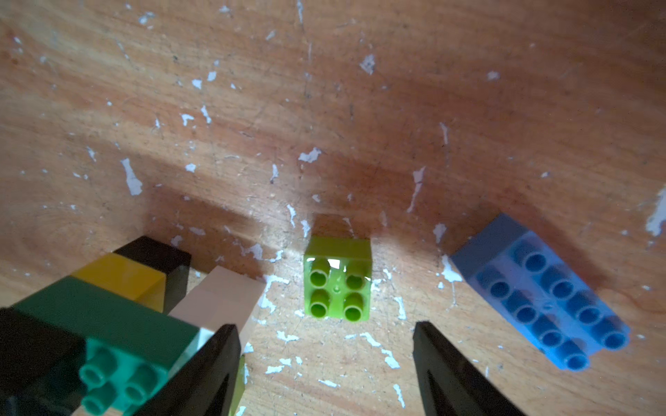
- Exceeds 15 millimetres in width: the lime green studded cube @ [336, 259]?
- yes
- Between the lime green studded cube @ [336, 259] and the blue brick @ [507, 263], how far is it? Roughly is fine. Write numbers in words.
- seventy-two millimetres
